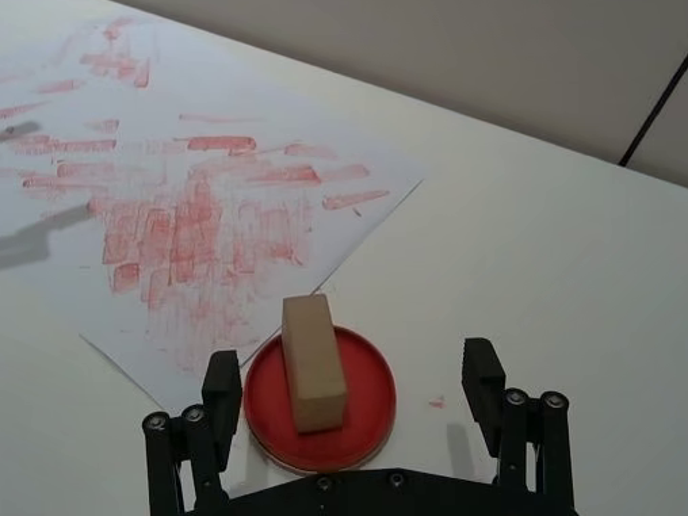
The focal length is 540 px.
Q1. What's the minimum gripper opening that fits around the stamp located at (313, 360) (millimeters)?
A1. 21

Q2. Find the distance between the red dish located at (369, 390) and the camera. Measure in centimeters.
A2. 23.2

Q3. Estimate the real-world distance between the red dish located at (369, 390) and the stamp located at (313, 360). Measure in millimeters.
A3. 42

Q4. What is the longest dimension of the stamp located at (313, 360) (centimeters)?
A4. 5.4

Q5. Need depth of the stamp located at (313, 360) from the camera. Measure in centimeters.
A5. 20.3

